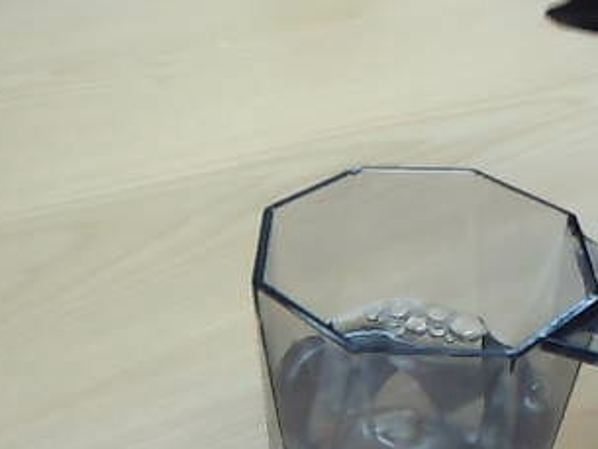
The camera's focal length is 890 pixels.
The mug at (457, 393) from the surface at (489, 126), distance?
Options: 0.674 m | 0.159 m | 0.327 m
0.327 m
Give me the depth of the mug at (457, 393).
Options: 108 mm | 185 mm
185 mm
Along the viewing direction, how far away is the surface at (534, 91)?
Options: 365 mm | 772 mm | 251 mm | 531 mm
531 mm
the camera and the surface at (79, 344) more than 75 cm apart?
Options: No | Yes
No
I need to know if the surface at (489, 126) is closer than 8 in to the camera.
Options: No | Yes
No
